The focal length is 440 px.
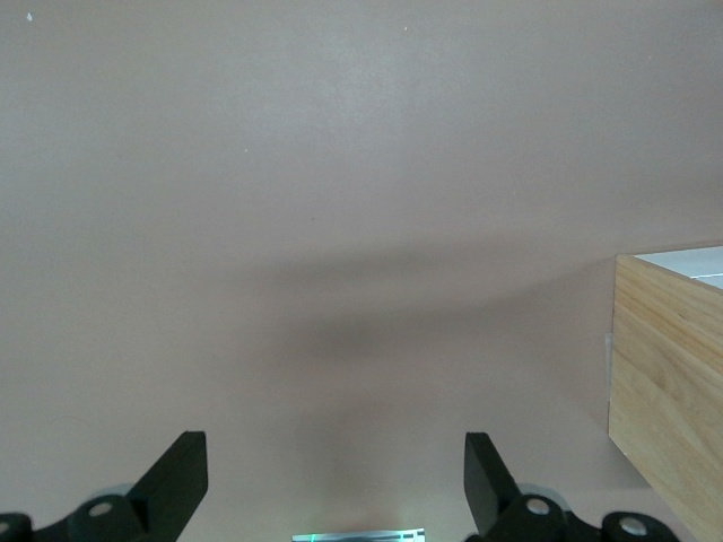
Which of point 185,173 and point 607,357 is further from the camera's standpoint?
point 607,357

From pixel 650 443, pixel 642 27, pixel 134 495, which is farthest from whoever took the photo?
pixel 650 443

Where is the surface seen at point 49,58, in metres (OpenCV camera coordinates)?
(-0.343, -0.237, 0.472)

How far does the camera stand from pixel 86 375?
578 millimetres

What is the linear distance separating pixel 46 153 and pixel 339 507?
596 mm

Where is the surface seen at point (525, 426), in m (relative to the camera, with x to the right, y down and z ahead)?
(0.219, 0.205, 0.593)

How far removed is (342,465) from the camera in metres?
0.613

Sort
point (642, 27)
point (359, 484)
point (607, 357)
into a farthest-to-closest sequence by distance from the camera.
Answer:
point (359, 484)
point (607, 357)
point (642, 27)

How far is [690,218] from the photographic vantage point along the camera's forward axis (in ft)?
1.695

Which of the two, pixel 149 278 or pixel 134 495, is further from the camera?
pixel 149 278

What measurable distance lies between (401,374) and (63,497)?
52.6cm

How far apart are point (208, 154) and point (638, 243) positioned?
520 millimetres

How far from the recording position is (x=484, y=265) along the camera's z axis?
533 millimetres

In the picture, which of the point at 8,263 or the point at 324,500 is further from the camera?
the point at 324,500

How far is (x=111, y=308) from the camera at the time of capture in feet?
1.811

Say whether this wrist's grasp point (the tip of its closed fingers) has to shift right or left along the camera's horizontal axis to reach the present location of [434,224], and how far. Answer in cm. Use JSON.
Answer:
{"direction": "right", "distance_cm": 9.2}

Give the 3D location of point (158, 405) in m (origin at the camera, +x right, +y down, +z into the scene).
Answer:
(-0.279, 0.176, 0.589)

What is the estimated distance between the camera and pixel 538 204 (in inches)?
20.15

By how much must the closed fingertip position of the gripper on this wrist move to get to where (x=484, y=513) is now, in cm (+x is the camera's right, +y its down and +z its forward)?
(4.5, 0.7, -3.8)

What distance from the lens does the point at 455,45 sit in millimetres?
466

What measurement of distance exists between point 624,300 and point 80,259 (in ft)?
2.190

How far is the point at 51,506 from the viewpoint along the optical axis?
0.635 meters

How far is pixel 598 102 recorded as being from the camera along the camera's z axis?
481mm

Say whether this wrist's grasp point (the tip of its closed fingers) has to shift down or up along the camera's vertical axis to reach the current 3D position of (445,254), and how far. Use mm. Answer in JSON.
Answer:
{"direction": "up", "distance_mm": 88}

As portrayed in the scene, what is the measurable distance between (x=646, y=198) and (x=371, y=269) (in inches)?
13.20

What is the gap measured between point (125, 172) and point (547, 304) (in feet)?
1.741

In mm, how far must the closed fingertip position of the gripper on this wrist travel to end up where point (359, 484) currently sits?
515
